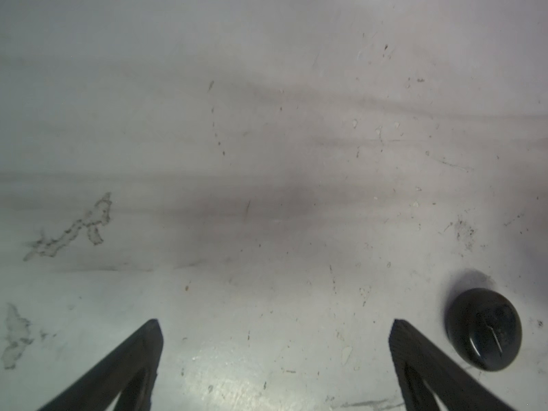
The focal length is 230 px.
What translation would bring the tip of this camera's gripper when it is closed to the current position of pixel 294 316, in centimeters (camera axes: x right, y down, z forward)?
(1.2, 1.5, 4.9)

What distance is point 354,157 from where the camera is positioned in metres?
0.157

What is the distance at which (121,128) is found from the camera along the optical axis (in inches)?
5.14

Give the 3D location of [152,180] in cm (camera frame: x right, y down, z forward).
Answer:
(-6.9, -1.3, 13.2)

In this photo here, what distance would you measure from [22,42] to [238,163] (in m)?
0.126

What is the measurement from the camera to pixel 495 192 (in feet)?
0.588

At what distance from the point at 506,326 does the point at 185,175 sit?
0.224m

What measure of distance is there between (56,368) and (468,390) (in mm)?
174

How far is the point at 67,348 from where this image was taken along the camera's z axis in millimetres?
121

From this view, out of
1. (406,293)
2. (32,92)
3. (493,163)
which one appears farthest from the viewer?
(493,163)

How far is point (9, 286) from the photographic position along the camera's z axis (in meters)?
0.117

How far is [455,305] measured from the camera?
0.526ft

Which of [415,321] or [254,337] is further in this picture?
[415,321]

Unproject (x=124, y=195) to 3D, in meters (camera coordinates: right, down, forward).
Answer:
(-0.082, -0.005, 0.129)

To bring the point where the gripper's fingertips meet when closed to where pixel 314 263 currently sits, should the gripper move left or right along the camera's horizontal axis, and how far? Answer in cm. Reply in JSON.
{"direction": "right", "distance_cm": 2.5}

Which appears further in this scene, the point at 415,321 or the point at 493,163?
the point at 493,163

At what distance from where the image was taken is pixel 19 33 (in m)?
0.124

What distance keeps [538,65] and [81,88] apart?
13.70 inches

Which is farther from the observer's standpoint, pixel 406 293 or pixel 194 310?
pixel 406 293

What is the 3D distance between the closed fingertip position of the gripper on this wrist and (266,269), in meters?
0.049

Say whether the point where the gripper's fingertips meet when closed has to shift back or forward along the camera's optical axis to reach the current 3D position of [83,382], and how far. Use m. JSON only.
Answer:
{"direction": "back", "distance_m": 0.031}

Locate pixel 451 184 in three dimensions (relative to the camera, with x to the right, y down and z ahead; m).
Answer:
(0.134, -0.015, 0.171)

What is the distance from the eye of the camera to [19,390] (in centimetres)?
11.6

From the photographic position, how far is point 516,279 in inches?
7.04

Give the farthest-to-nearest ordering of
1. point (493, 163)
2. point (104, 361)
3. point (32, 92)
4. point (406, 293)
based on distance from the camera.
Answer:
point (493, 163) > point (406, 293) > point (32, 92) > point (104, 361)

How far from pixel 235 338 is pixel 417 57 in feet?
0.734

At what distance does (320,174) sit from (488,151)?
14.5 centimetres
